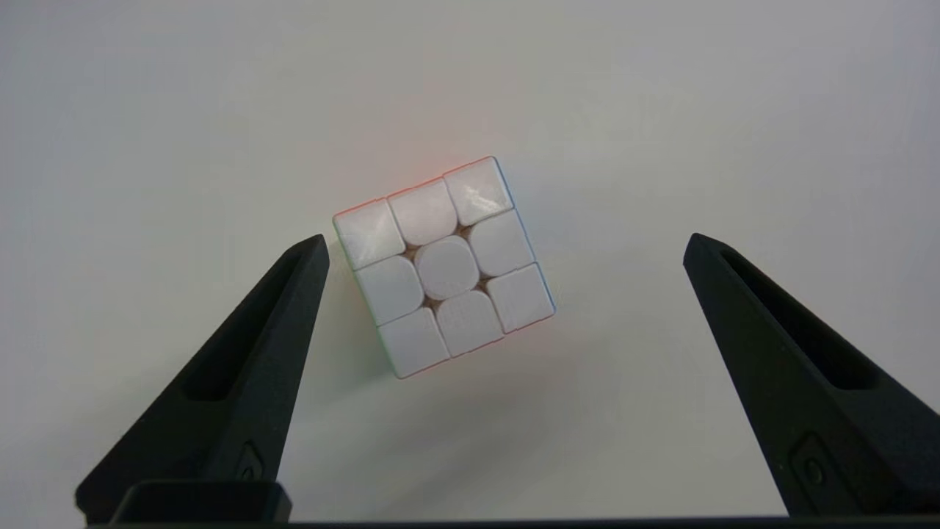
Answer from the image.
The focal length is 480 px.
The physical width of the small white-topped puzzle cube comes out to 5.5 centimeters.
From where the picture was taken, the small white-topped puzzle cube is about 15.1 centimeters away.
